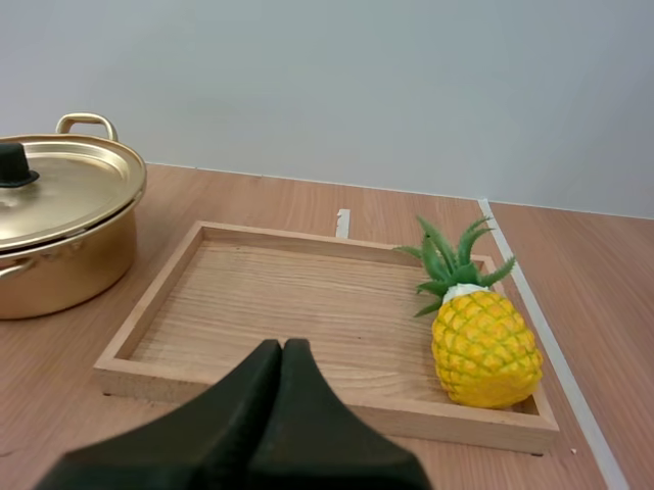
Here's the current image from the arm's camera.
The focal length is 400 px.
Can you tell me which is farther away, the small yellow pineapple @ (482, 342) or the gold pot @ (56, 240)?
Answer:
The more distant is the gold pot.
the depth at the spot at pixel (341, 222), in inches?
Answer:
About 16.3 inches.
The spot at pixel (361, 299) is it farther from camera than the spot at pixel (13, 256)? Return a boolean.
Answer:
True
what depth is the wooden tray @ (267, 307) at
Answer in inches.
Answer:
Close to 11.5 inches.
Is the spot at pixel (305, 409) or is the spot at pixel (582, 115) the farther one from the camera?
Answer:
I think the spot at pixel (582, 115).
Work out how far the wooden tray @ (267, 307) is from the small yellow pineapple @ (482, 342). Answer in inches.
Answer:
6.0 inches or so.
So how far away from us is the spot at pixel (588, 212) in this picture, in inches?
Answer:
It's 18.6 inches away.
